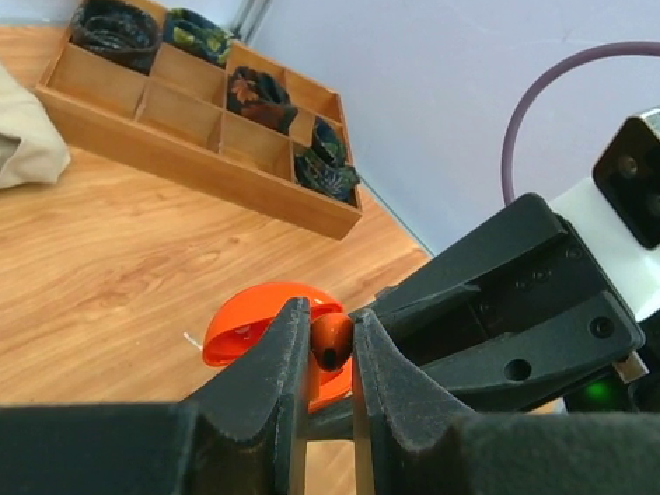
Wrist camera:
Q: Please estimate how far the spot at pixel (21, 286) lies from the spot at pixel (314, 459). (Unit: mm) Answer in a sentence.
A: A straight line from the spot at pixel (21, 286) to the spot at pixel (314, 459) would be 261 millimeters long.
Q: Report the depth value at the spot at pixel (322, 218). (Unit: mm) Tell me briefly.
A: The spot at pixel (322, 218) sits 622 millimeters from the camera.
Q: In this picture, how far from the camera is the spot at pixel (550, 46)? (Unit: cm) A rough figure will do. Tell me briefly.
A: The depth of the spot at pixel (550, 46) is 67 centimeters.
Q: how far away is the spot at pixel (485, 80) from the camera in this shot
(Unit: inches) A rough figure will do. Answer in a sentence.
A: Along the camera's viewing axis, the spot at pixel (485, 80) is 29 inches out.
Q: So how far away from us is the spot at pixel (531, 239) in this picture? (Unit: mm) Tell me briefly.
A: The spot at pixel (531, 239) sits 209 millimeters from the camera.
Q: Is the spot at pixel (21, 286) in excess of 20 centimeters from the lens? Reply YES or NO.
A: YES
